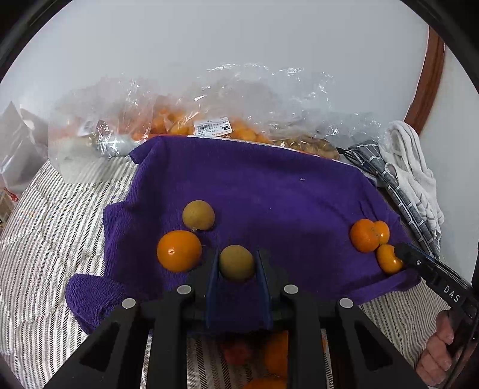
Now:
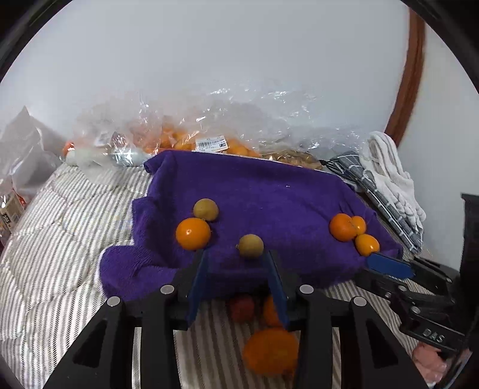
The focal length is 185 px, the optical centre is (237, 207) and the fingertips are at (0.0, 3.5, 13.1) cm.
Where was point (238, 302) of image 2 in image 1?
[234, 345]
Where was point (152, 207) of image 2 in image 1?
[127, 216]
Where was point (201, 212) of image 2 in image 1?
[193, 218]
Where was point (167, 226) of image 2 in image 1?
[150, 236]
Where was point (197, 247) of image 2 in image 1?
[182, 270]
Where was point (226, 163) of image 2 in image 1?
[228, 151]
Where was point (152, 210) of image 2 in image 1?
[127, 220]
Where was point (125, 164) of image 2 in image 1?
[110, 154]
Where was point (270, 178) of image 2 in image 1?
[280, 170]
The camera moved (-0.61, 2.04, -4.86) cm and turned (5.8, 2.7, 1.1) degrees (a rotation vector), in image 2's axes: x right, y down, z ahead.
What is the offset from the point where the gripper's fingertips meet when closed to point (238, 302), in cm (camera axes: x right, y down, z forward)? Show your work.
Match in image 1: (234, 345)
Lens distortion: too large to triangulate
Estimated depth ~ 12.7 cm
Right of the camera ~ 0.1 cm
Down from the camera ~ 7.2 cm
Offset = (right, down, depth) - fingertips = (0.1, 7.2, 12.7) - (0.0, 3.5, 13.1) = (0.1, 3.7, -0.4) cm
Between the fingers? no
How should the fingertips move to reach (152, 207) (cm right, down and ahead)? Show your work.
Match in image 1: (127, 216)
Lens distortion: too large to triangulate
Estimated depth ~ 16.0 cm
Right of the camera ~ -7.9 cm
Down from the camera ~ 0.0 cm
Offset = (right, down, depth) - fingertips = (-7.9, 0.0, 16.0) - (0.0, 3.5, 13.1) = (-7.9, -3.5, 2.9) cm
Between the fingers? no
